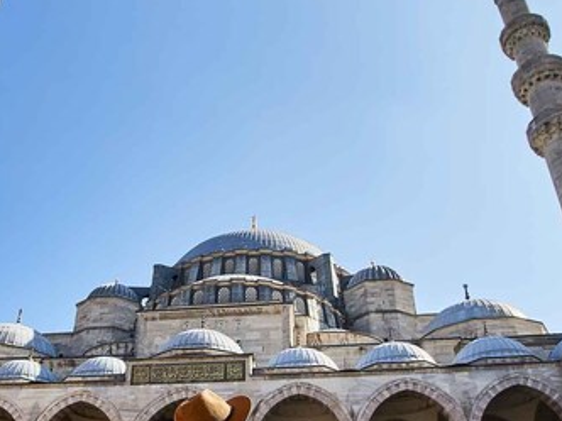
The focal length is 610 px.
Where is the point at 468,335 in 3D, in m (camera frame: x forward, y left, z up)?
(22.12, -6.60, -4.64)

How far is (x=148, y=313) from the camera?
2201 cm

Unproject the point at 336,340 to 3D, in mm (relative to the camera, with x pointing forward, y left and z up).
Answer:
(22485, -1970, -4969)

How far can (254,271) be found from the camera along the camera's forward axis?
91.8 feet

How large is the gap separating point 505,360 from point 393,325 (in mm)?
10168

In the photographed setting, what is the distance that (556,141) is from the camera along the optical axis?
21.9m

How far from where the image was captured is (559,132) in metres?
22.0

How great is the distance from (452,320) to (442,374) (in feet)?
28.4

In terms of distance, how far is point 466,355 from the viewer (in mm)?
16714

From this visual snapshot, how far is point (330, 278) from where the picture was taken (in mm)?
28157

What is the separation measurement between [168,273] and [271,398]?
15731 mm

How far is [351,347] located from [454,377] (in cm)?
703

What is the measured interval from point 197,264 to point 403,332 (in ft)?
32.9

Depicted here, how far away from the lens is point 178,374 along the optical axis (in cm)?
1527

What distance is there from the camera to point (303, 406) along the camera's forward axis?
16705mm

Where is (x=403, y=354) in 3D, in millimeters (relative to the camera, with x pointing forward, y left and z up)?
(16625, -3290, -4028)

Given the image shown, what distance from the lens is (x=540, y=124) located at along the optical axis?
2223cm

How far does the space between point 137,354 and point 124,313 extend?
188 inches
